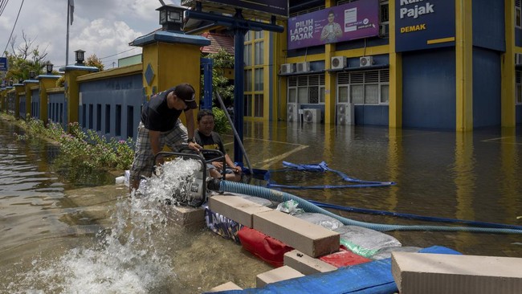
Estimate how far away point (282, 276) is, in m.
2.893
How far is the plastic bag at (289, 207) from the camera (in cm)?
420.3
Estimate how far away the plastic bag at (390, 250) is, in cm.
328.9
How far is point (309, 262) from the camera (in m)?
3.072
